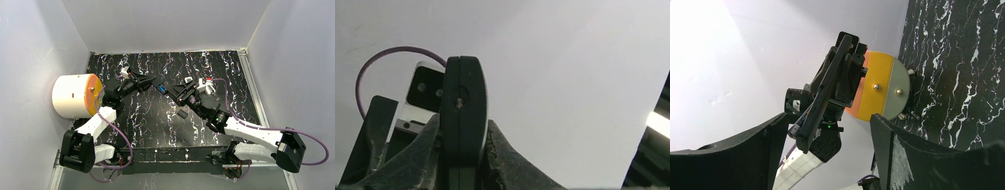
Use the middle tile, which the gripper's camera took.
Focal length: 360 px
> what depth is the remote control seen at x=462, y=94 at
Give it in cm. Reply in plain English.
That's 10.6 cm.
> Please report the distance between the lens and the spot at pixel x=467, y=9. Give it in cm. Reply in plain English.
Approximately 76.2 cm.
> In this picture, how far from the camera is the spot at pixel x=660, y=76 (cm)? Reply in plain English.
Looks like 92.9 cm.
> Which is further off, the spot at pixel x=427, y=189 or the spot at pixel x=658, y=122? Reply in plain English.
That's the spot at pixel x=658, y=122.
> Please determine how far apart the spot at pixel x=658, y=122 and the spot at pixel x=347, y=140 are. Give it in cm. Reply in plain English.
Best guess: 234.5 cm.
